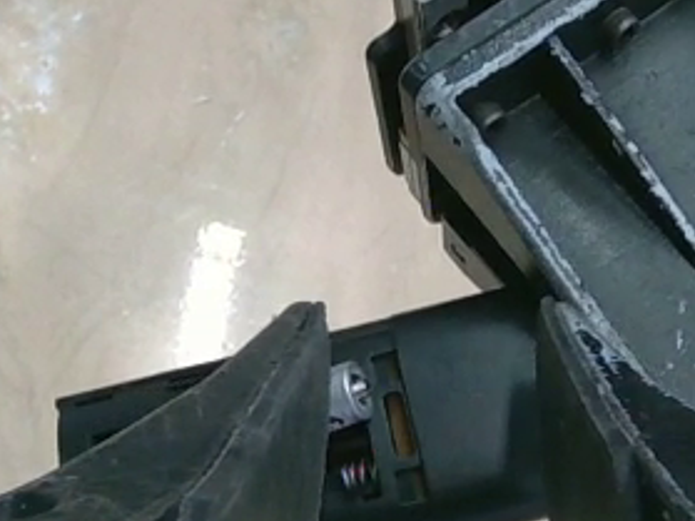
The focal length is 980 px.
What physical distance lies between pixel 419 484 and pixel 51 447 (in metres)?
0.28

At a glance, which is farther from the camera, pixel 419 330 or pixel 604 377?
pixel 419 330

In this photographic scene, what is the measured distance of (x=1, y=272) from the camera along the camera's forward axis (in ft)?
1.38

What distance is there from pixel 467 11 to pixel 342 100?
13.86 inches

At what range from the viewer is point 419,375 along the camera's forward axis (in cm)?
16.1

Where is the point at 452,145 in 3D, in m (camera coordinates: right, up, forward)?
(0.017, 0.018, 0.156)

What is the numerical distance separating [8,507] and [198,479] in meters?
0.01

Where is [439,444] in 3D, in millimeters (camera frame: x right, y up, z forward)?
(15, -29, 158)

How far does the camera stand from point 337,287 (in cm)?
46.9

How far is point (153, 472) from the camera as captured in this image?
0.282 feet

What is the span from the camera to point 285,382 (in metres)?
0.11

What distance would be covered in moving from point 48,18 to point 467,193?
1.170 ft

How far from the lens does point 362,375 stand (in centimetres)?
16.2

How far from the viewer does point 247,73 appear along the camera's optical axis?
0.49 metres

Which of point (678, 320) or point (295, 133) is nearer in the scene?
point (678, 320)

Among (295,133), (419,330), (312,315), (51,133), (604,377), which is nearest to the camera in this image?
(604,377)

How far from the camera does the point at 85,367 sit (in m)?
0.42

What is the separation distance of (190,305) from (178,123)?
0.09m

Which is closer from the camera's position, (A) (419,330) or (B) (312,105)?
(A) (419,330)

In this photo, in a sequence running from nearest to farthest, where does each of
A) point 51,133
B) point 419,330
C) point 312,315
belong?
1. point 312,315
2. point 419,330
3. point 51,133

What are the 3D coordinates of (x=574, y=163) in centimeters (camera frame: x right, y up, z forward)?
(3.8, 1.6, 16.2)

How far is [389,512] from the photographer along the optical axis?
6.19 inches

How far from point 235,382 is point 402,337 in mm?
59
